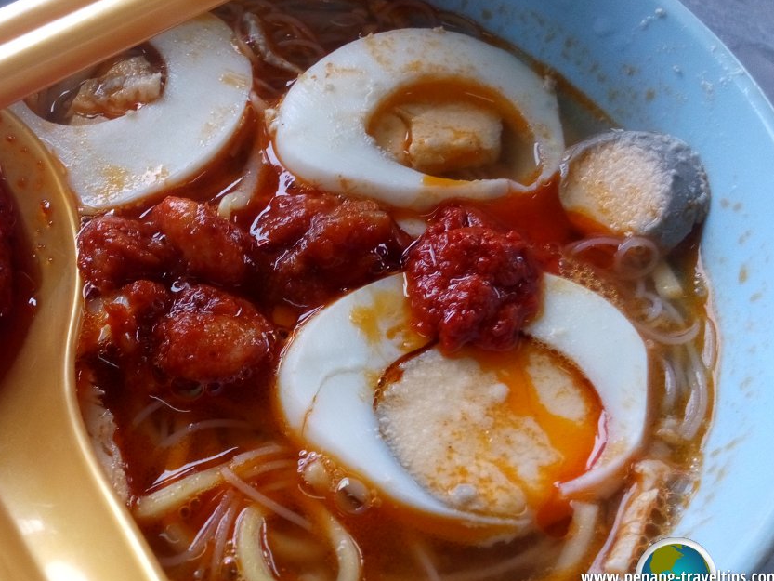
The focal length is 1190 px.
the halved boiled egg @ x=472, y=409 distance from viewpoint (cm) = 16.8
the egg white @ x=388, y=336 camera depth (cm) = 17.4
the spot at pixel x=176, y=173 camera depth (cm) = 18.9
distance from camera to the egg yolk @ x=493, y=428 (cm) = 16.7
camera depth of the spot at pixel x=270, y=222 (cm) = 18.4
